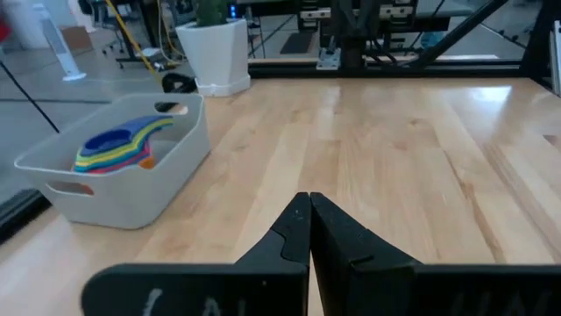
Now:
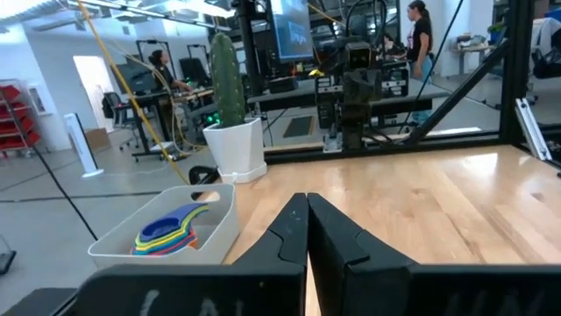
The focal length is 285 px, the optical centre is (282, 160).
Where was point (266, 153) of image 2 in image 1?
[250, 64]
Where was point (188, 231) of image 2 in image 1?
[142, 147]
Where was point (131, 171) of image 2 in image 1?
[114, 78]
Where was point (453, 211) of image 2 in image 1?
[452, 148]
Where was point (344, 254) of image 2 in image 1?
on the gripper
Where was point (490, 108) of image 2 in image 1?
[507, 40]
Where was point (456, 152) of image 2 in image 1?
[466, 81]
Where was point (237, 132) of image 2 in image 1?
[216, 34]
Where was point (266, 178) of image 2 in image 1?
[248, 93]
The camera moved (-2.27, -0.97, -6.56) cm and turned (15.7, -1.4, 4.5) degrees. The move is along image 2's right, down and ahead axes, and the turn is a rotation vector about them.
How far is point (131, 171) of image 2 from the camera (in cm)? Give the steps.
In image 1: (114, 78)
Lens distortion: small
Corrected for the turn = (114, 78) rotated by (-15.7, 1.4, -4.5) degrees = (126, 171)
Parallax in x = 126 - 131 = -5 px, too small to triangulate
Depth ~ 390.0 cm
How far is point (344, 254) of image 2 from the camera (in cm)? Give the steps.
In image 1: it moves with the camera, so can't triangulate
Depth ~ 6.4 cm
